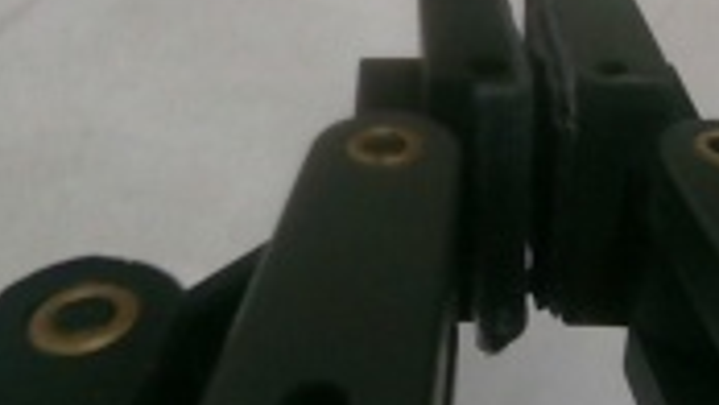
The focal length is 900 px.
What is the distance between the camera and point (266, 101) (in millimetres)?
163

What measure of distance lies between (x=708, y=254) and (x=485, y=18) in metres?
0.040

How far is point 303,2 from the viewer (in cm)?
16.8

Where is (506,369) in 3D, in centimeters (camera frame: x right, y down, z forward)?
(2.6, 2.9, 15.8)

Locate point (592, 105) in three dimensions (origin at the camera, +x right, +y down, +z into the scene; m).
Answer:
(0.022, -0.009, 0.084)

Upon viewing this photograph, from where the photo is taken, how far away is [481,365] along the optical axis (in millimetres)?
158

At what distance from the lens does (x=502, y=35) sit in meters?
0.095

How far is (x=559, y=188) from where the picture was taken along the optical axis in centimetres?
8.9

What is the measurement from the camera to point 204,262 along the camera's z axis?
155mm

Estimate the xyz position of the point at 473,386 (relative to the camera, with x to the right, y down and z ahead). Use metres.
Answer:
(0.020, 0.031, 0.157)

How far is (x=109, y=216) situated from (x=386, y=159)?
0.086 metres

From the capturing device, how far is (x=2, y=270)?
151 millimetres

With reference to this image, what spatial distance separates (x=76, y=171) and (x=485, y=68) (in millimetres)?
90

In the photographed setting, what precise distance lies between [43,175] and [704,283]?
0.117 metres

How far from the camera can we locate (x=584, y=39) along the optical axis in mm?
91

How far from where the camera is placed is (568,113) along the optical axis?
3.39 inches

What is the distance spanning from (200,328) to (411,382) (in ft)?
0.066

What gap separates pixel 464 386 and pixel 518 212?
0.073 metres
